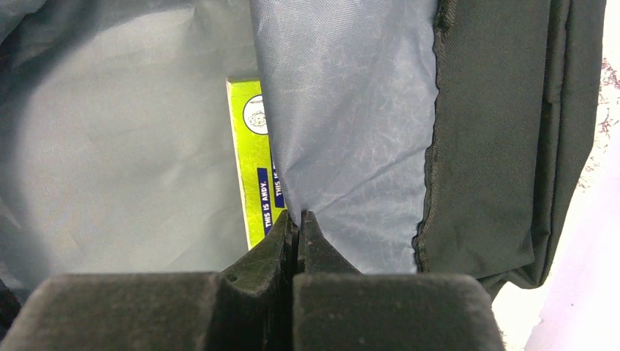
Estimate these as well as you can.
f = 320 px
Question: What's the distance from my viewpoint to the lime book @ <254, 168>? (Unit: mm)
Answer: roughly 204 millimetres

Question: How far off is the point at <471, 34> from whoever took this picture? (Unit: mm)
Answer: roughly 212 millimetres

Question: Camera-to-point at <460, 254> range? (Unit: mm)
Answer: roughly 250 millimetres

